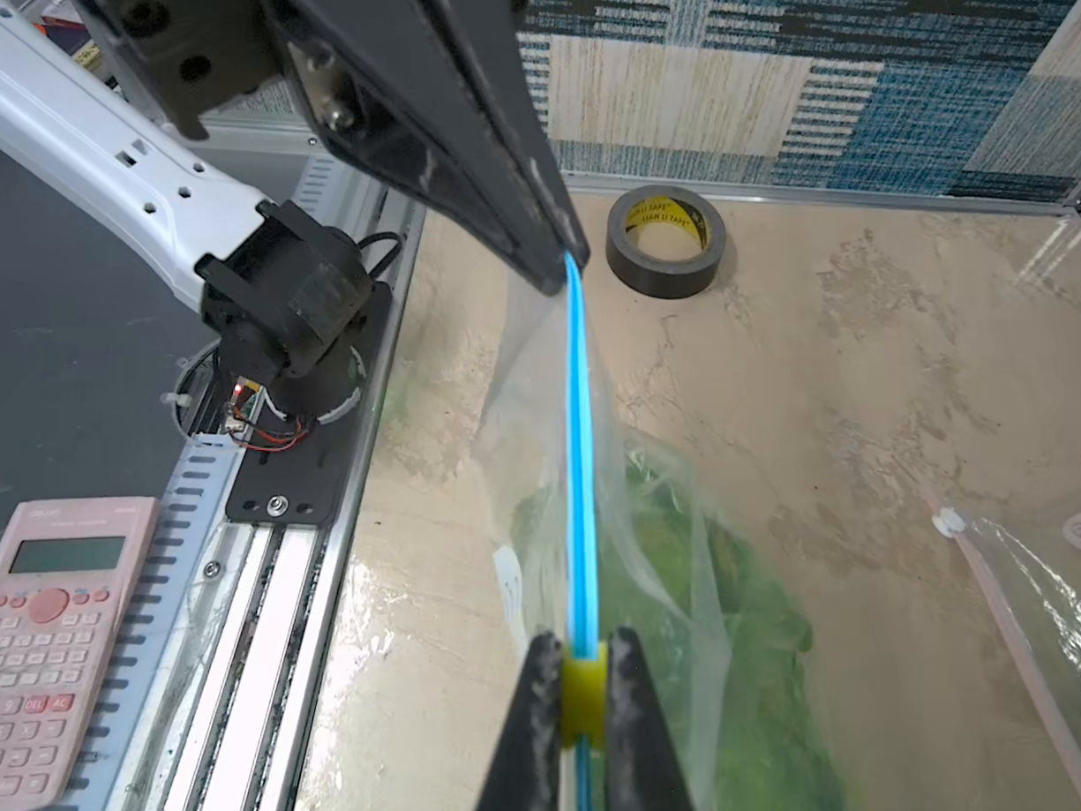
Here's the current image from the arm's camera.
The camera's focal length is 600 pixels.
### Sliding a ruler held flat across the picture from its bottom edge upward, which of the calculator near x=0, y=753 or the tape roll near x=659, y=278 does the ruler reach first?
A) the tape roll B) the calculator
B

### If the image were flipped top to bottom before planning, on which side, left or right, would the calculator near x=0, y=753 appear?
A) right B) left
B

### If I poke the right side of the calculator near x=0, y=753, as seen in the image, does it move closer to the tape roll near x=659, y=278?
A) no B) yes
A

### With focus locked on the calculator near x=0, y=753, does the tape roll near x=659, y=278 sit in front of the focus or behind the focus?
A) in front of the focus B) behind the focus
B

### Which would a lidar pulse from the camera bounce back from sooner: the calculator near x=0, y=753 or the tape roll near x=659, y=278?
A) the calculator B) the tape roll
A

